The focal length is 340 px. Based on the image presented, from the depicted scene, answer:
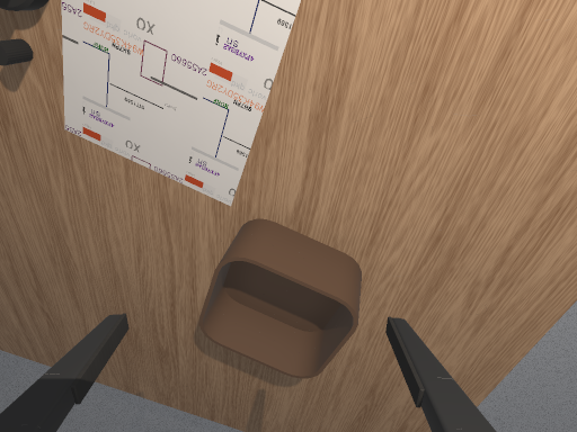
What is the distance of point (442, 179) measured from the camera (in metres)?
0.320

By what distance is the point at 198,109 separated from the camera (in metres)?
0.339

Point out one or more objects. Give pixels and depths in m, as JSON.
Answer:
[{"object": "bin", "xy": [280, 305], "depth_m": 0.461}, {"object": "cap", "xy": [15, 52], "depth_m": 0.330}]

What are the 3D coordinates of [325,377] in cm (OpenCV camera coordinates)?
(5.7, 25.3, 53.0)

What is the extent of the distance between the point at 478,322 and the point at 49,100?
552mm

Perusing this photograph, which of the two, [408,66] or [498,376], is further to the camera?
[498,376]

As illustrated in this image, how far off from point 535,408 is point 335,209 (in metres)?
1.895

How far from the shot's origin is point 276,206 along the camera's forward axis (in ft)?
1.246

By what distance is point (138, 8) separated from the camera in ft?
0.987

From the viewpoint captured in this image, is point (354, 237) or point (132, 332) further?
point (132, 332)

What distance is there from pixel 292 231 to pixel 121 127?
221 millimetres

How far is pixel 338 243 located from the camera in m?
0.387

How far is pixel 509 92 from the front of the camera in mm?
270

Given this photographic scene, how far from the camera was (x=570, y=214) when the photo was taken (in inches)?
12.20

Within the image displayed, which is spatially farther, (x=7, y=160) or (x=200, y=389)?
(x=200, y=389)

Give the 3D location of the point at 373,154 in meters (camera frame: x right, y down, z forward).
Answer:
(0.081, -0.058, 0.323)

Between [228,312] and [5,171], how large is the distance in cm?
35.0

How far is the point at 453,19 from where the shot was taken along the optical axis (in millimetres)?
254
